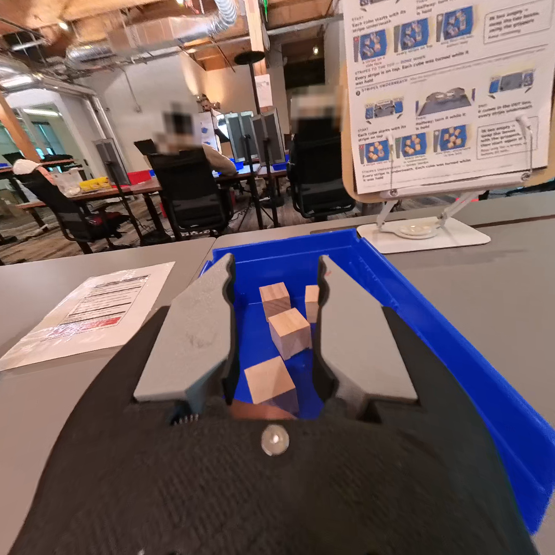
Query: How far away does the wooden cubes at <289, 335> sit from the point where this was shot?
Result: roughly 26.5 cm
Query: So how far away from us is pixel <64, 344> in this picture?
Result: roughly 37.0 cm
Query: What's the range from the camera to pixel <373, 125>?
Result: roughly 37.5 cm
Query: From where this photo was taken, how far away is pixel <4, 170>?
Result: roughly 345.1 cm
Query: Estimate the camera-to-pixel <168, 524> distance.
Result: roughly 3.9 cm
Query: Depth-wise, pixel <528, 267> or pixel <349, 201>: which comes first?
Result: pixel <528, 267>
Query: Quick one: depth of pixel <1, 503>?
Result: roughly 19.9 cm
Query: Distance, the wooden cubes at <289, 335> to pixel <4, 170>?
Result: roughly 541.8 cm
